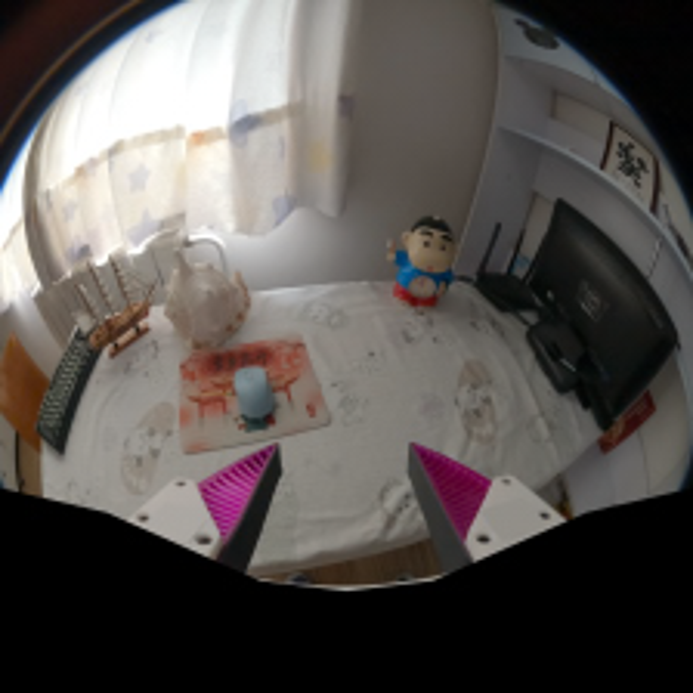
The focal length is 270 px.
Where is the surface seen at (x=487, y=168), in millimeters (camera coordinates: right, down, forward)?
(458, -576, 647)

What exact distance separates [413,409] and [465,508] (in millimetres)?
393

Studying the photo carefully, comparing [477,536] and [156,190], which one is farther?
[156,190]

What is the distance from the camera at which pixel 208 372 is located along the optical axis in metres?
0.46

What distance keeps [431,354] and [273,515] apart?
0.43 m

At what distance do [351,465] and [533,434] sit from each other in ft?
1.25

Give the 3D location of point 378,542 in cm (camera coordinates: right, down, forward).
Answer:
(4.7, 28.7, 31.3)

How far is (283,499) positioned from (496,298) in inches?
28.24

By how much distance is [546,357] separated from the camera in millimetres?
533

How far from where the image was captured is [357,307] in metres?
0.62

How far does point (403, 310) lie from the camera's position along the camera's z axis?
0.63 meters

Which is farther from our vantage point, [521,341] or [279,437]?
[521,341]

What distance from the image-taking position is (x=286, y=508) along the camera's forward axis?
13.06 inches

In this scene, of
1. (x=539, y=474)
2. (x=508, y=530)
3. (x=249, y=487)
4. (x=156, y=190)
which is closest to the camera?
(x=508, y=530)

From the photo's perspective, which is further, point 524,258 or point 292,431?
point 524,258

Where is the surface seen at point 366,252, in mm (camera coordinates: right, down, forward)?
(66, -312, 868)

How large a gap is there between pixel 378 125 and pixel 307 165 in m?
0.23

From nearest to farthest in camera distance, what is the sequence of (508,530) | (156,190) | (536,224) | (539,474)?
1. (508,530)
2. (539,474)
3. (156,190)
4. (536,224)

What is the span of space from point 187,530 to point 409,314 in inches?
24.24

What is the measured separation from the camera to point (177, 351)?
484mm

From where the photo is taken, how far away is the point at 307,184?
25.29 inches

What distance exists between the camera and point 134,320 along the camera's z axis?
458mm

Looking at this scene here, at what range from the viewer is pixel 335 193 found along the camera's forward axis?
0.63m
